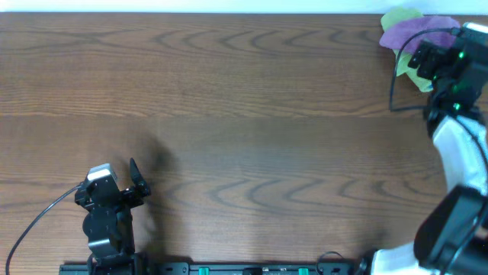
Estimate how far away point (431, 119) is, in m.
0.61
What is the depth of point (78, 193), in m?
0.69
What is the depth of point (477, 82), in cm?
58.7
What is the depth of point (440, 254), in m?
0.44
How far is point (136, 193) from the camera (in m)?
0.70
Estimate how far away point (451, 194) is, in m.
0.45
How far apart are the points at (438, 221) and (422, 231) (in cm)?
4.1
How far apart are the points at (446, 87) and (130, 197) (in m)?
0.64
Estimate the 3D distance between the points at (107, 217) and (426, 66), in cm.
68.6
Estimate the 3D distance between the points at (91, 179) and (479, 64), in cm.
76.8
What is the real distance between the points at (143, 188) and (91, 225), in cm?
16.2
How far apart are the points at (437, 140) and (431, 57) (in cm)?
21.7
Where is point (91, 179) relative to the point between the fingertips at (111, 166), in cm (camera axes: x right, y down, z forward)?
-3.9, 2.7, -1.1
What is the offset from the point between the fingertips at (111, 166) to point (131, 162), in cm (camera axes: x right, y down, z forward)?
4.8, -0.9, -1.3
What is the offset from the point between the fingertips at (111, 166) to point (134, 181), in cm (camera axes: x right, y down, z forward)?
6.8, 2.7, -5.4
